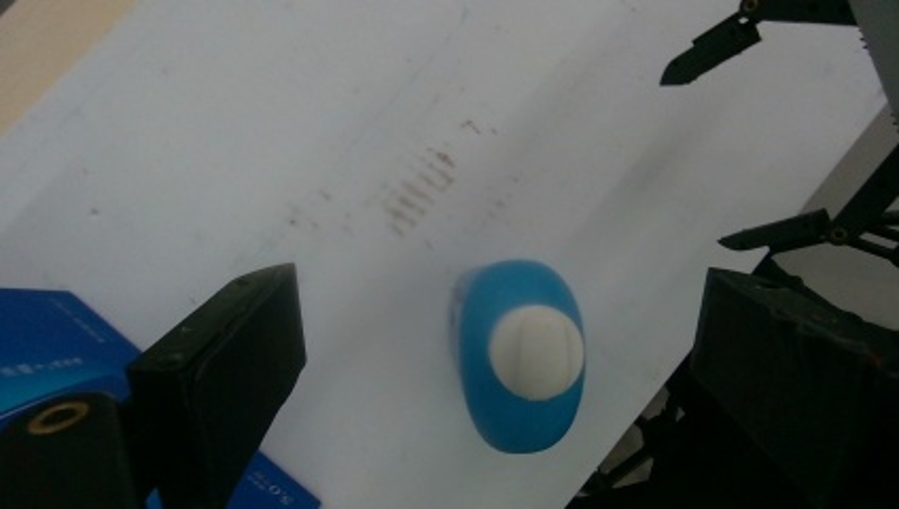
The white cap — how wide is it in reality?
0.031 m
